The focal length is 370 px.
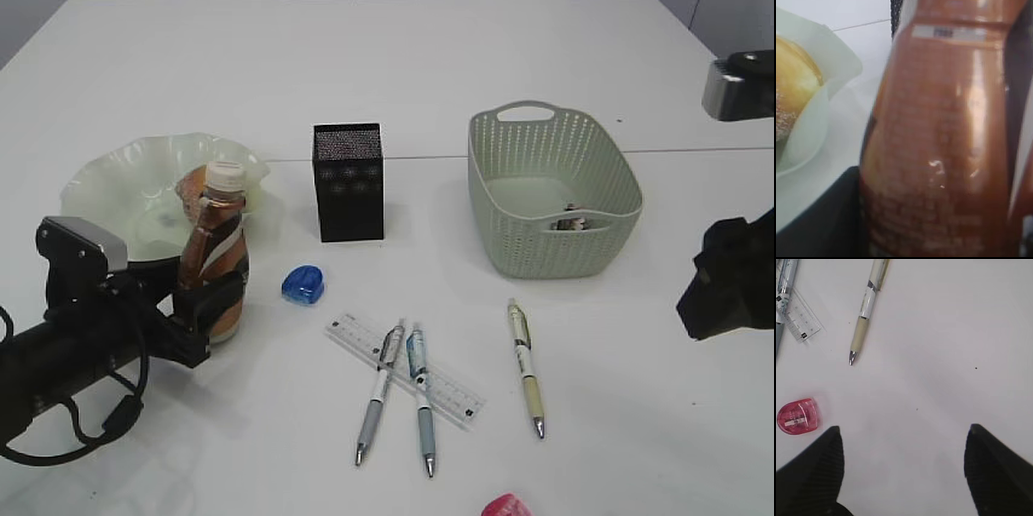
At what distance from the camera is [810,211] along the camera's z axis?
0.096 metres

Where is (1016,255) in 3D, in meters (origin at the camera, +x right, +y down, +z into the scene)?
(0.025, 0.029, 0.087)

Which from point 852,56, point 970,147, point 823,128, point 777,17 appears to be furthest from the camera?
point 777,17

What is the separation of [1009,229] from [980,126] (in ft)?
0.080

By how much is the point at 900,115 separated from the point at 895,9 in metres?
0.199

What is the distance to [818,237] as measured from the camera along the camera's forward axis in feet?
0.278

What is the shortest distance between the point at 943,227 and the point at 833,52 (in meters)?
0.163

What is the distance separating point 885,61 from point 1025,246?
0.784 ft

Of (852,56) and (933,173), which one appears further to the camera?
(852,56)

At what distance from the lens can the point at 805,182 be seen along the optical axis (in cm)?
20.8

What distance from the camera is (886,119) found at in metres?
0.085

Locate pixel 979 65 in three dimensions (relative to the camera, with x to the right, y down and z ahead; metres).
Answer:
(0.016, -0.013, 0.078)

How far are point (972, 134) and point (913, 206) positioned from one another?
0.065 ft

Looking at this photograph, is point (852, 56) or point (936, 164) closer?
point (936, 164)

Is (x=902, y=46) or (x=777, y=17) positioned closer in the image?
(x=902, y=46)

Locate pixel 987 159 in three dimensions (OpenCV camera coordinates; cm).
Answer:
(1.7, 0.6, 7.9)

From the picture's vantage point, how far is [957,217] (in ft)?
0.261

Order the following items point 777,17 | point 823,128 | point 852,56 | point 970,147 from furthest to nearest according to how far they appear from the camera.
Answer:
point 777,17 → point 852,56 → point 823,128 → point 970,147

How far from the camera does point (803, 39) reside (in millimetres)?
245

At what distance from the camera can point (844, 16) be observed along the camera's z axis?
0.380 m

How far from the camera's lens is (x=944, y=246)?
0.266 feet

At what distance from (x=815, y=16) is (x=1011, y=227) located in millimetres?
341

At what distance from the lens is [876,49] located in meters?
0.326
